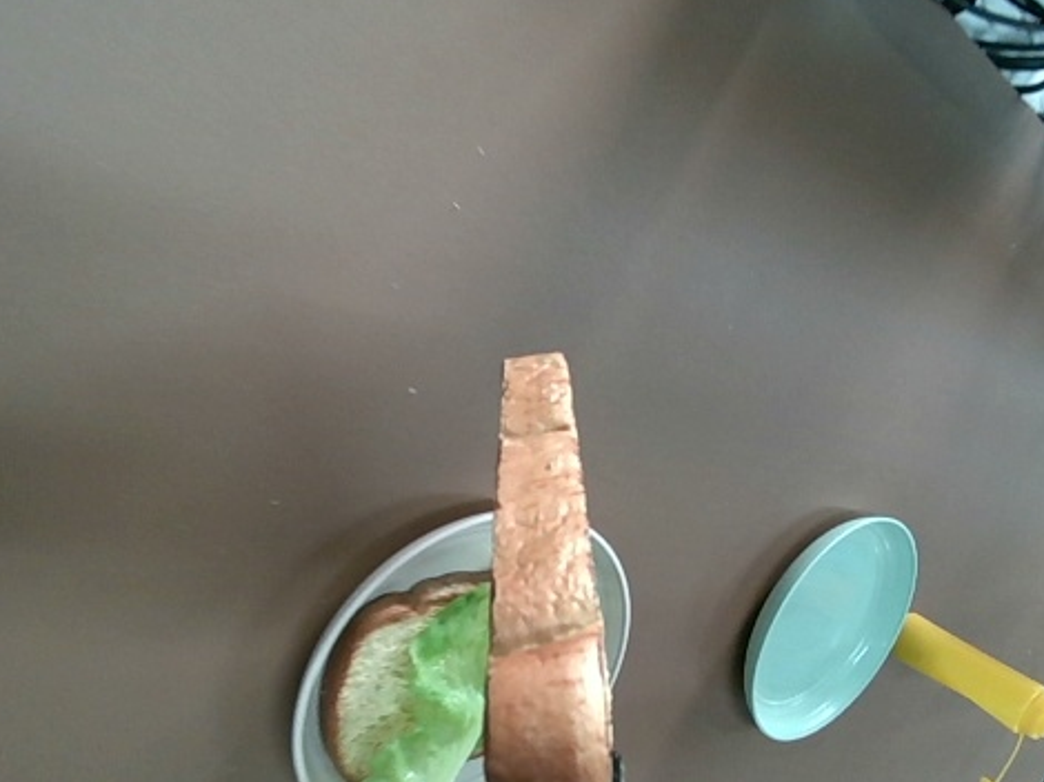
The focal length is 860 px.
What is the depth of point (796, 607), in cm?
66.3
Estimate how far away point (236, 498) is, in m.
0.357
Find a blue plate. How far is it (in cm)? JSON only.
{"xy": [829, 623], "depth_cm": 71.0}
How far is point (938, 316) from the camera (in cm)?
64.5
